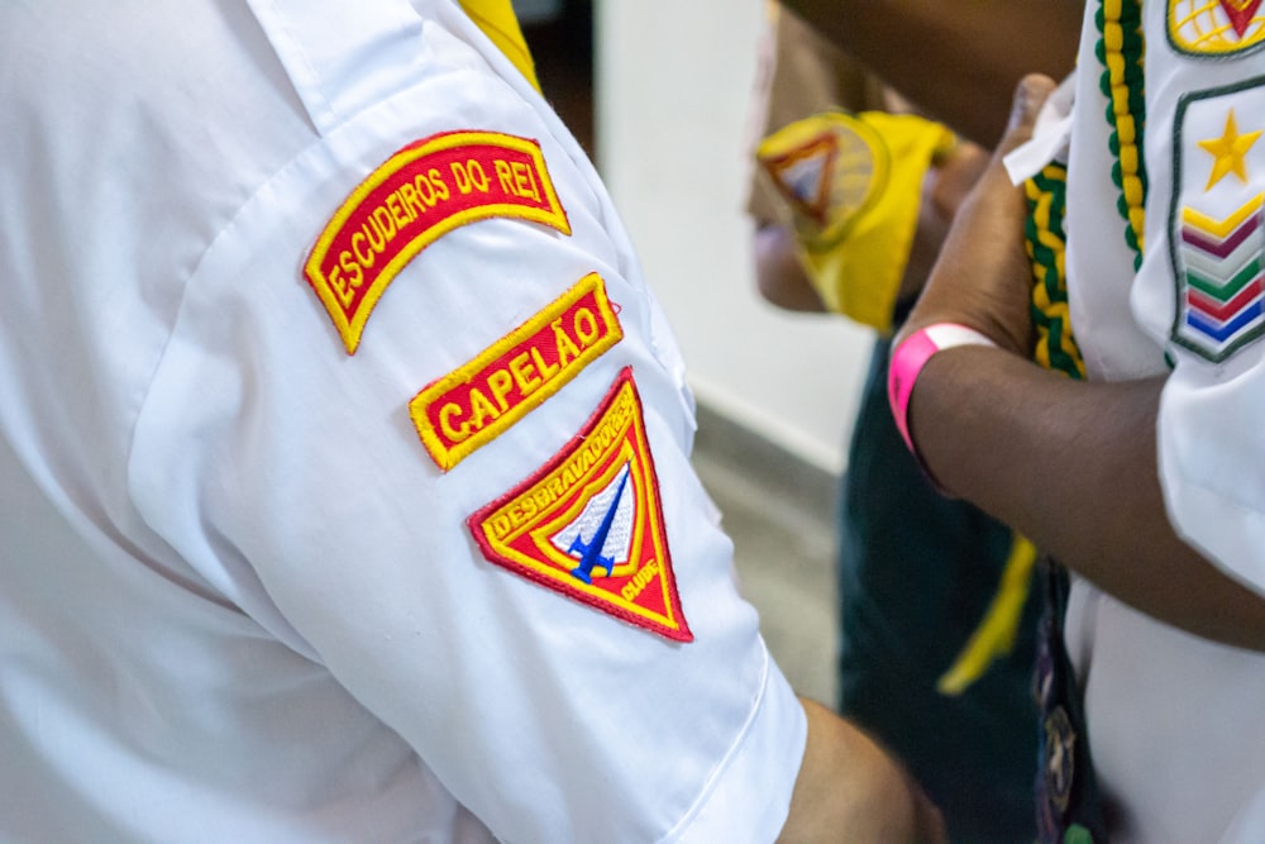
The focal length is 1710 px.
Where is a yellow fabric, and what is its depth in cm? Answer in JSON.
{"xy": [854, 200], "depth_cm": 98.5}
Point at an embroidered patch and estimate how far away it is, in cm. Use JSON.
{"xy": [593, 523], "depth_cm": 59.0}
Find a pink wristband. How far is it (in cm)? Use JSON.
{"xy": [915, 363], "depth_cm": 75.5}
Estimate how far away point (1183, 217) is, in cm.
59.4
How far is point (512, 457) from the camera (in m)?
0.57
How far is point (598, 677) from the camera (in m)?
0.59
